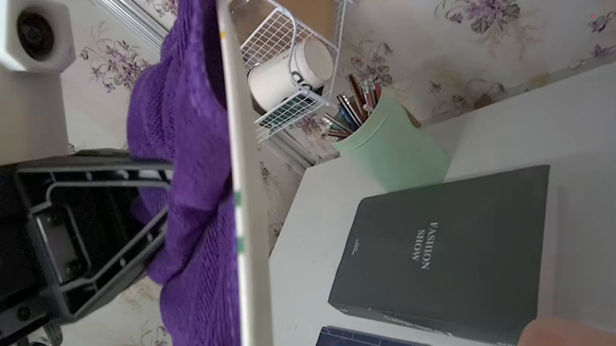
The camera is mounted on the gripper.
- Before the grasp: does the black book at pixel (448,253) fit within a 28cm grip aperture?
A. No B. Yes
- B
